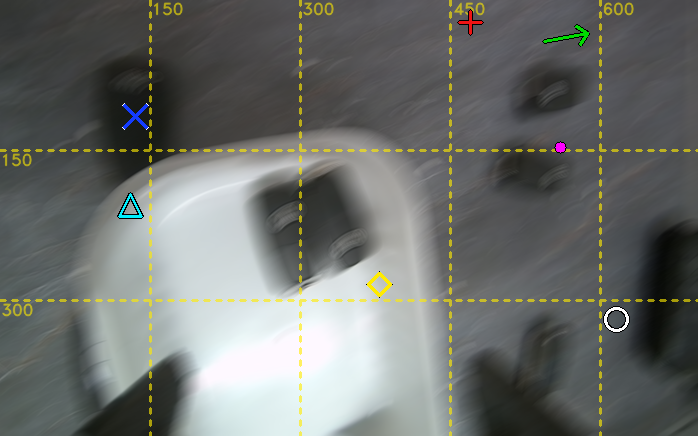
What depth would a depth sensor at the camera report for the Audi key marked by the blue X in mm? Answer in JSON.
{"value_mm": 150}

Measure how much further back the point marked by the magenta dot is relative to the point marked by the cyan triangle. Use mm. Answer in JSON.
{"value_mm": 183}

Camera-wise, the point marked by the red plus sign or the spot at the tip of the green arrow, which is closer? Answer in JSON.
{"value": "point marked by the red plus sign"}

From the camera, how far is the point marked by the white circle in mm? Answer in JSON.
{"value_mm": 374}

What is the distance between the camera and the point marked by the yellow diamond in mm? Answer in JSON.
{"value_mm": 221}

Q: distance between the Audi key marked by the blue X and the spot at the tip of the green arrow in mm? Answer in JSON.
{"value_mm": 409}

